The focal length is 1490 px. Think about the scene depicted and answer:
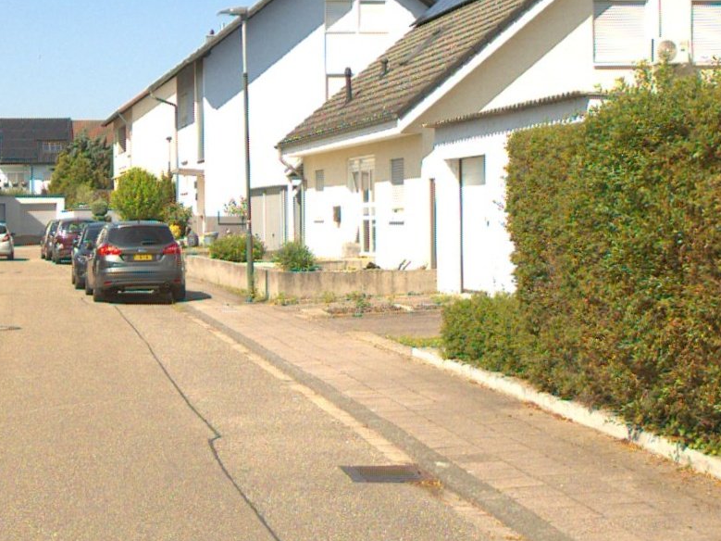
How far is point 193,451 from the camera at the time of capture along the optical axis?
10.0 m

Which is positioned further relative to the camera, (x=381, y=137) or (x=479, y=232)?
(x=381, y=137)

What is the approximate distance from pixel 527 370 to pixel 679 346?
3694 mm

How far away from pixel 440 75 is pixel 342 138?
16.6 ft

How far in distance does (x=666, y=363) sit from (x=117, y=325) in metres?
13.4

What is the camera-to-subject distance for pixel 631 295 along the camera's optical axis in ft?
32.1

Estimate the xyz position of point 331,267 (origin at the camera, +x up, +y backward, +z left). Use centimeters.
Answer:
(7, -3170, 62)

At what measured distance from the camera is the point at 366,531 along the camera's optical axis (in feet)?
25.1

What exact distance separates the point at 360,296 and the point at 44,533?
19124 mm

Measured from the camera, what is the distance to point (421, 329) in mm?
19589

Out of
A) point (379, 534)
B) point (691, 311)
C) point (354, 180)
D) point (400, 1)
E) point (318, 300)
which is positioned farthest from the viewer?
point (400, 1)

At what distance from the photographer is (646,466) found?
9.14 meters

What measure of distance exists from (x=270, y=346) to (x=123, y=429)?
6.97 metres

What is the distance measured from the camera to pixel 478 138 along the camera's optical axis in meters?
24.8

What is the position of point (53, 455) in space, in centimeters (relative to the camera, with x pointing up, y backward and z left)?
(-116, -970, 201)

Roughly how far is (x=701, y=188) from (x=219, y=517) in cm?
317

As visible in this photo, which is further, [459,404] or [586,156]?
[459,404]

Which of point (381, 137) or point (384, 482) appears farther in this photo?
point (381, 137)

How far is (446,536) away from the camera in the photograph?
7.62 metres

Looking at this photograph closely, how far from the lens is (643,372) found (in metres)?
9.97

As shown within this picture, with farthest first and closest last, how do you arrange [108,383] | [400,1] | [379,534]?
[400,1]
[108,383]
[379,534]

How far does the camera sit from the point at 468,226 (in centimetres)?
2656

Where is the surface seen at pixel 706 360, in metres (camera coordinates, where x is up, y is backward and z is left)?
(-0.49, -8.90, -1.97)
